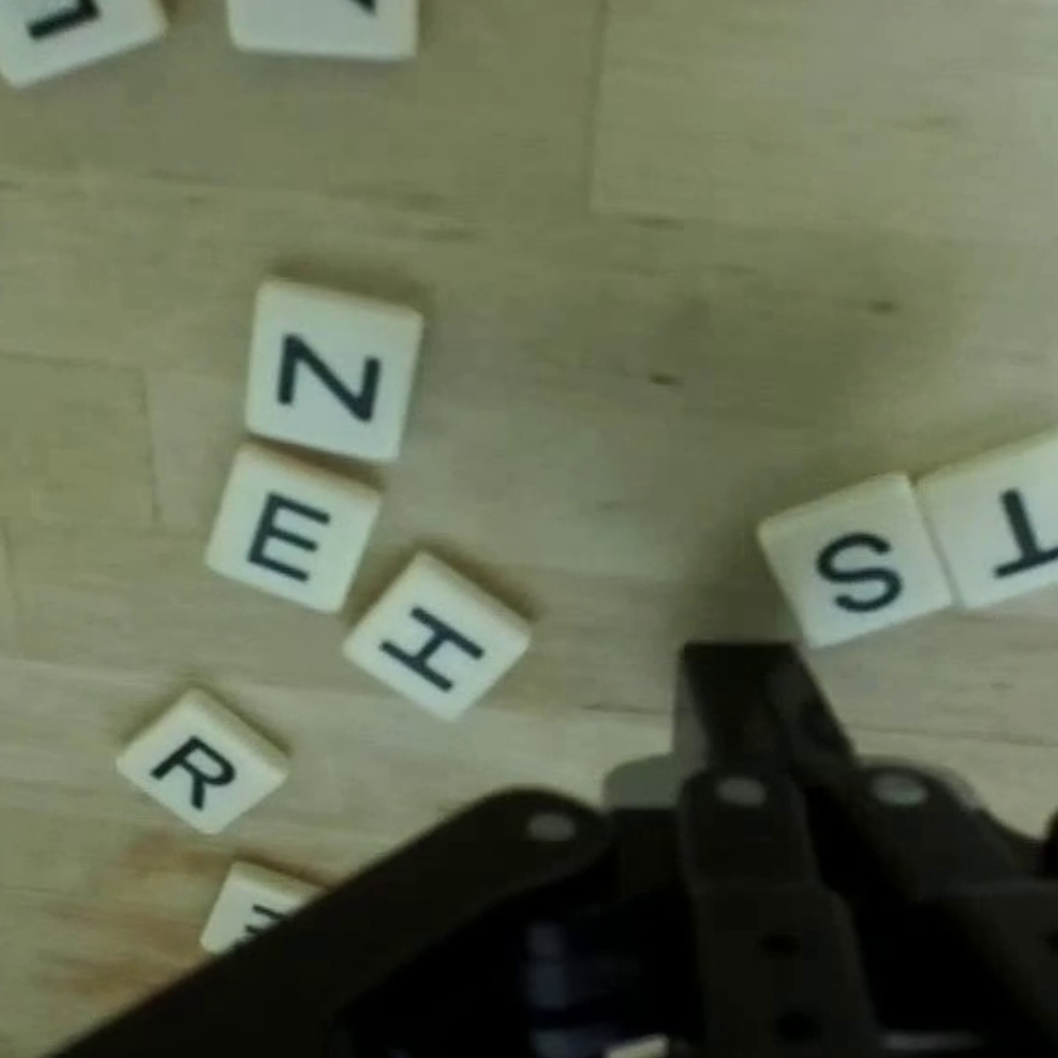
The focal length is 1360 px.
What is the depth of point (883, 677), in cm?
17.6
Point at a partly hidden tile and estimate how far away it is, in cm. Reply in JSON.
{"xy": [851, 555], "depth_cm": 16.4}
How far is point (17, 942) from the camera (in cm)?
22.4
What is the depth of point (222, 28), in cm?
14.0
